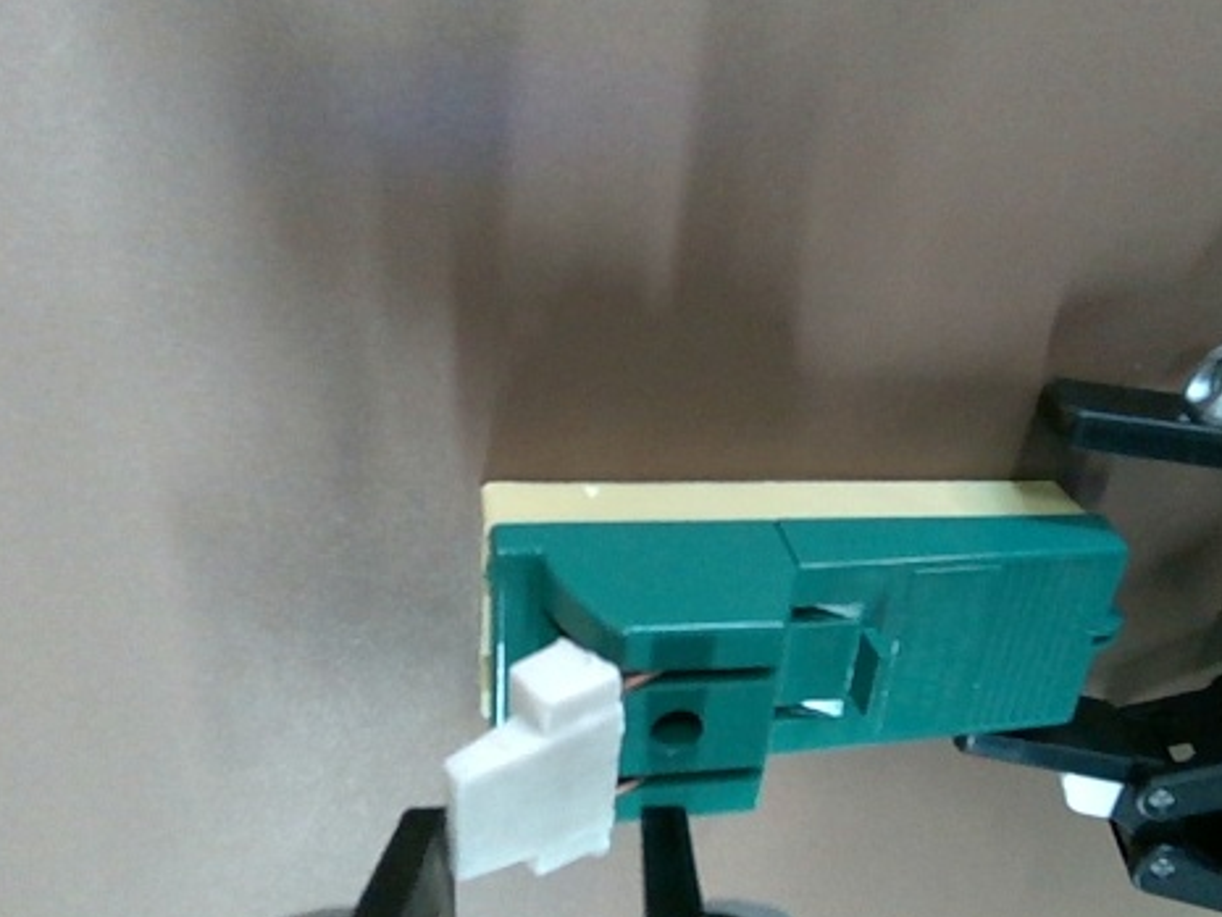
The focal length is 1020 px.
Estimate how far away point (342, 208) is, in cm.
16.2
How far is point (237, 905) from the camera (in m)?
0.230
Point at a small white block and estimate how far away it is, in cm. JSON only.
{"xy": [526, 779], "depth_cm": 14.6}
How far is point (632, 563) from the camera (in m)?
0.165
